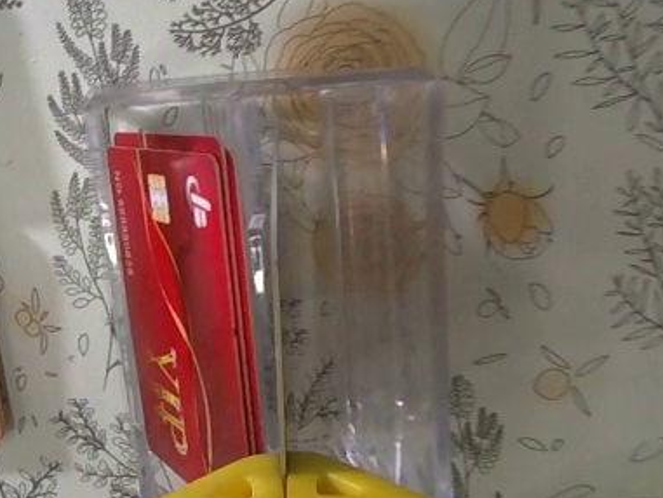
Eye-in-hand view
camera-to-pixel x=514, y=51 distance: 6.7 inches
depth to pixel x=446, y=237: 7.2 inches
Euclidean distance pixel x=368, y=112 to pixel x=241, y=74: 1.3 inches
